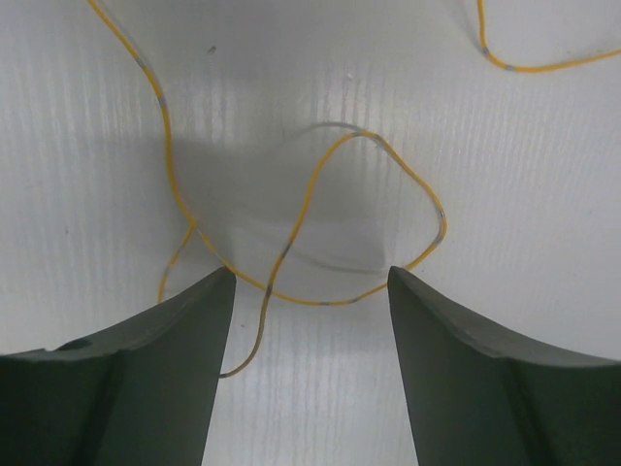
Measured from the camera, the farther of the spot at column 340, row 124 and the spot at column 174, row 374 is the spot at column 340, row 124.
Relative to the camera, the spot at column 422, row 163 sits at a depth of 15 centimeters.
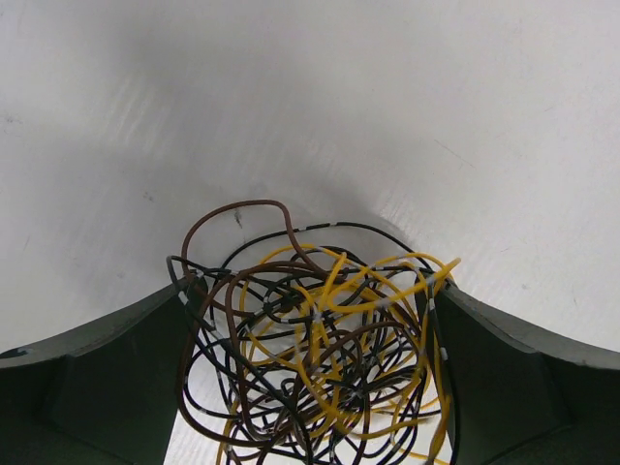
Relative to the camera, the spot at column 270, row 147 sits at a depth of 14 centimeters.
